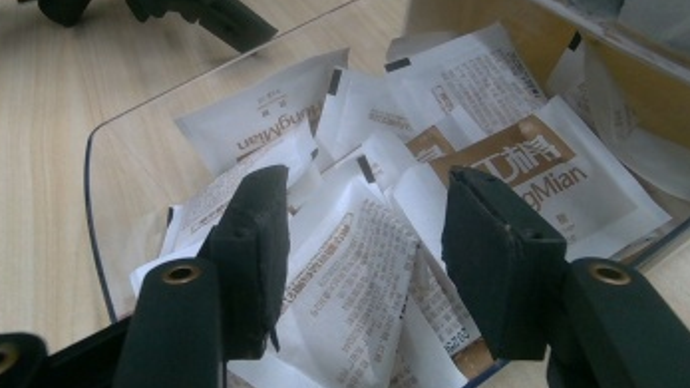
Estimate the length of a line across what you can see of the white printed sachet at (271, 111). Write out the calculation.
Real span ≈ 5.5 cm
Edge pixels: (195, 147), (328, 86)
Apparent span = sqrt((328 - 195)^2 + (147 - 86)^2) = 146 px
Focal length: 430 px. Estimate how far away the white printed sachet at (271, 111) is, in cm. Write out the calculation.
Distance from the camera = focal length * real span / apparent span = 430 * 5.5 / 146 = 16.2 cm
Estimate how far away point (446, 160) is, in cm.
12.9
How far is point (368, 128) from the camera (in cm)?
15.2
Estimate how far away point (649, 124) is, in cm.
13.3
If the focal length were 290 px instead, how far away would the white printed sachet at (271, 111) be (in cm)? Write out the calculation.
Distance from the camera = focal length * real span / apparent span = 290 * 5.5 / 146 = 10.9 cm
